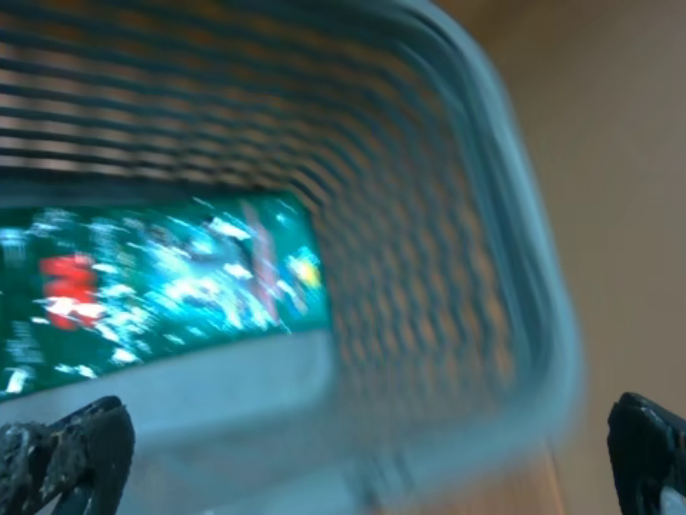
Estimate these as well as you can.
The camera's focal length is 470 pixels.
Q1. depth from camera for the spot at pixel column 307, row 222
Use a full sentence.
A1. The camera is separated from the spot at pixel column 307, row 222 by 49.5cm.

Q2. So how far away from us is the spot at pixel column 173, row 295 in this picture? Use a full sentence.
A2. The distance from the camera to the spot at pixel column 173, row 295 comes out to 40.9cm.

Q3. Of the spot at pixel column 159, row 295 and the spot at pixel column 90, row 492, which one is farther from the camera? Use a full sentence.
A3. Of the spot at pixel column 90, row 492 and the spot at pixel column 159, row 295, the one farther from the camera is the spot at pixel column 159, row 295.

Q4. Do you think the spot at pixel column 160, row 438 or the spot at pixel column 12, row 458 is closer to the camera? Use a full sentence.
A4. Weighing the spot at pixel column 160, row 438 against the spot at pixel column 12, row 458 for camera distance, the nearer is the spot at pixel column 12, row 458.

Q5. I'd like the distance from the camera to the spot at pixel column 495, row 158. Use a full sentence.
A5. The camera sees the spot at pixel column 495, row 158 at a depth of 31.2cm.

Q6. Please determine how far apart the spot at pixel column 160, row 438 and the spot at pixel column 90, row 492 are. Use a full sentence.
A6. The 3D distance between the spot at pixel column 160, row 438 and the spot at pixel column 90, row 492 comes to 31.1cm.

